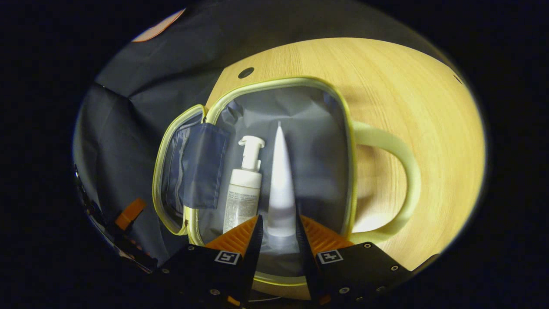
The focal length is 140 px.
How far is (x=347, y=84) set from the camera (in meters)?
0.24

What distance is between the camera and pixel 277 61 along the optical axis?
35.9cm

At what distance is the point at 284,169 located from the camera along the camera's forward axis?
152 mm

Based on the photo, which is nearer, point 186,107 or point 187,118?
point 187,118

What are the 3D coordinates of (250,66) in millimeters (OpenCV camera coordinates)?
(-86, -359, 400)

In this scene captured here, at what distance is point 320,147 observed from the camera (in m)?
0.17

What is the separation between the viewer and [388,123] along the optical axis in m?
0.19

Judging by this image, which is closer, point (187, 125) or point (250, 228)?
point (250, 228)

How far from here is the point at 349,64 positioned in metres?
0.25

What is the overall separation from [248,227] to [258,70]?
0.48 meters

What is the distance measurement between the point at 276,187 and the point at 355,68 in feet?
1.19

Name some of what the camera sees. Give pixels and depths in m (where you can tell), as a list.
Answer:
- white tube (280, 171): 0.153 m
- pump bottle (245, 188)

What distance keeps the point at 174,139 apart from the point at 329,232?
0.36 meters

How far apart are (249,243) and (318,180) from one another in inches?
4.54

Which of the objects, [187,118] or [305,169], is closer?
[305,169]

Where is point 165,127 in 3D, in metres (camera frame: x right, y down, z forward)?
(-0.526, -0.151, 0.501)

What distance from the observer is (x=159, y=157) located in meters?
0.25

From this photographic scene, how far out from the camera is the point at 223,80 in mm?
433
